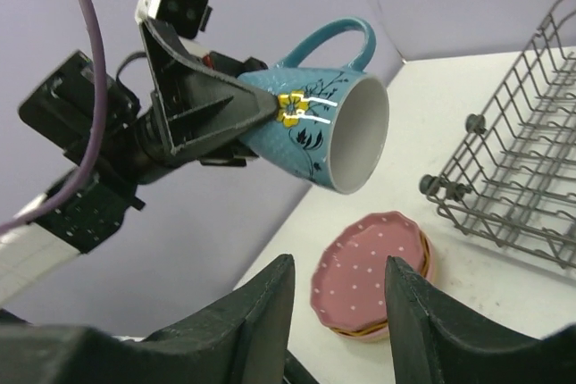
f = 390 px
Could you estimate how far the mug is from the camera?
A) 0.114 meters
B) 0.234 meters
C) 0.080 meters
D) 0.164 meters
Answer:
B
Could you estimate how far the pink dotted plate seen at (x=347, y=301) is from the camera?
A) 1.080 meters
B) 2.082 meters
C) 0.560 meters
D) 0.291 meters
Answer:
C
The mug is on the left or the right of the end effector?
A) left
B) right
Answer:
A
How much do the fingers need to go left or right to get in line with the pink dotted plate seen at (x=347, y=301), in meters?
Answer:
right: 0.006 meters
